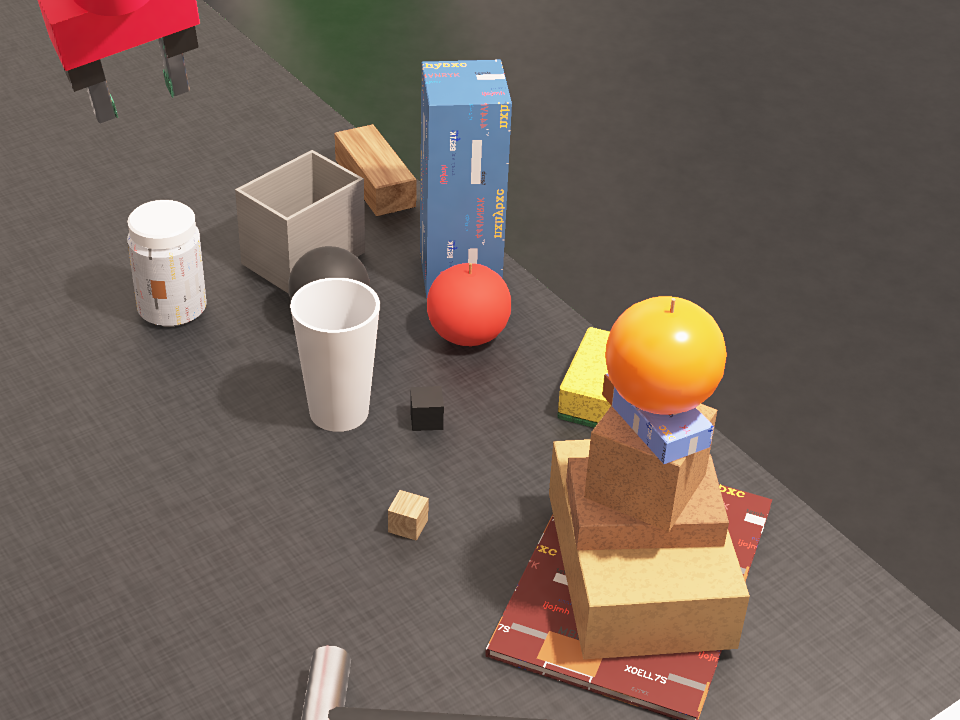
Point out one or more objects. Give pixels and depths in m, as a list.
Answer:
- box (463, 165): 1.278 m
- bin (305, 229): 1.335 m

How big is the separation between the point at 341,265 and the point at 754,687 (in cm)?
49.8

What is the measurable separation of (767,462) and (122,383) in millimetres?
1510

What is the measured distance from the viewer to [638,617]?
1023mm

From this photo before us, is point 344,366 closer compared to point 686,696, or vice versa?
point 686,696

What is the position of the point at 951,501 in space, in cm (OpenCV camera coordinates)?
(77.5, 23.3, 249.1)

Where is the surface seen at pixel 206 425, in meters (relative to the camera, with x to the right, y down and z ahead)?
(-0.222, 0.053, 1.228)

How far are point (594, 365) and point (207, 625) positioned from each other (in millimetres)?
384

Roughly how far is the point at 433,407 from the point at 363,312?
95 millimetres

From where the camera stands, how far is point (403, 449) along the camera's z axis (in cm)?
121.4

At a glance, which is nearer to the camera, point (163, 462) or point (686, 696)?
point (686, 696)

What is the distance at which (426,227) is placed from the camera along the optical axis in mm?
1325

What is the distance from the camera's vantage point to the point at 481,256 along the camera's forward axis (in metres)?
1.342

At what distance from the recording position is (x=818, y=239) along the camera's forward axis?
305.1cm

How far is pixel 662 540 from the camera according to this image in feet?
3.431

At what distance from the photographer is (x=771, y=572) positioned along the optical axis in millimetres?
1126

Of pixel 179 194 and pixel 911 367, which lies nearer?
pixel 179 194

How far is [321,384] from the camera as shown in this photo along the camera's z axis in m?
1.191
